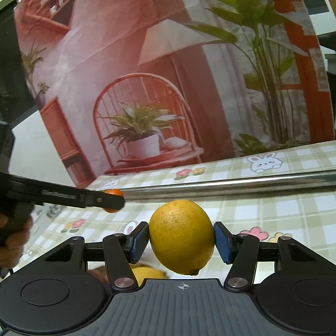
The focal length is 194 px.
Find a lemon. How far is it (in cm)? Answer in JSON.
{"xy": [182, 236], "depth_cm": 12.1}
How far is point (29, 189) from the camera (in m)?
0.141
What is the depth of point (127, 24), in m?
0.487
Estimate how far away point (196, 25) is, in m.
0.457
